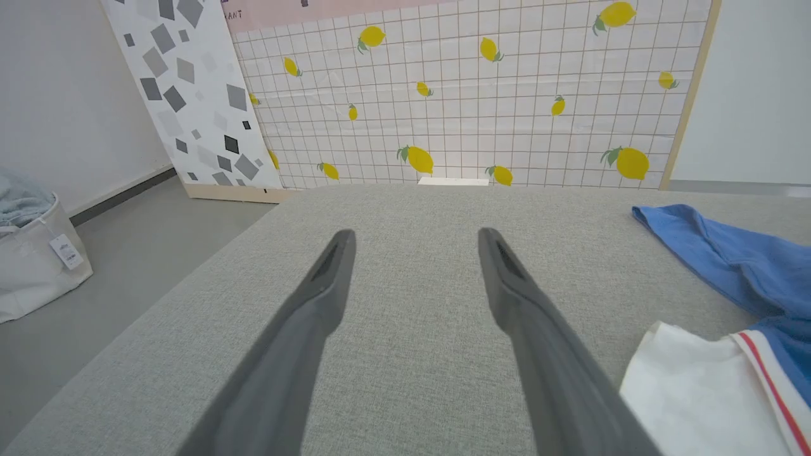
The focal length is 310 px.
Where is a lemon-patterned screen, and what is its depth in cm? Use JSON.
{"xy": [474, 95], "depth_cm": 83.5}
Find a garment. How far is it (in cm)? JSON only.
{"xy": [728, 265], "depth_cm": 23.4}
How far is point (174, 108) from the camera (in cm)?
116.4
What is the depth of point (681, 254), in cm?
25.9
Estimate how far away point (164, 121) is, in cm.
121.9
